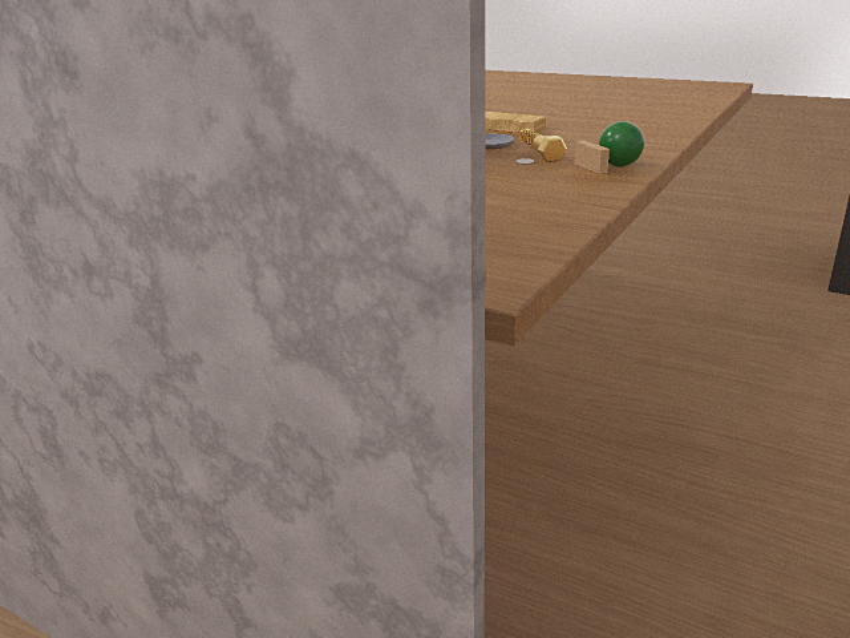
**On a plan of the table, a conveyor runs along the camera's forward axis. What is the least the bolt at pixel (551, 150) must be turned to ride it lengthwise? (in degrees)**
16 deg

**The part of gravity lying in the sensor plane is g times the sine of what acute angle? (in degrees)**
63 deg

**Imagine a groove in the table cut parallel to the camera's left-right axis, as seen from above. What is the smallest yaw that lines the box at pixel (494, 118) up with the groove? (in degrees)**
32 deg

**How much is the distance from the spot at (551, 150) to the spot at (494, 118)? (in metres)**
0.207 m

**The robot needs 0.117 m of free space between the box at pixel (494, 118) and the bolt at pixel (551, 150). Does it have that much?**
no

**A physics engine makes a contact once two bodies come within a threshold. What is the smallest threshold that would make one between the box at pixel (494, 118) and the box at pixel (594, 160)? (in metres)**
0.179 m

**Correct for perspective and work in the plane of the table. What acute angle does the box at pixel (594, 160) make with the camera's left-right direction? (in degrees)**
66 deg

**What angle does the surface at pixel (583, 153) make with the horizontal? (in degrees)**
89 deg

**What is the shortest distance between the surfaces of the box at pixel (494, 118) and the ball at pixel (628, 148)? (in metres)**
0.183 m

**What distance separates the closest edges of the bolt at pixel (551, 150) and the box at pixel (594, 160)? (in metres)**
0.023 m

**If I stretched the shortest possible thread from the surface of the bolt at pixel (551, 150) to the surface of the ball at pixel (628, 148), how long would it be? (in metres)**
0.046 m

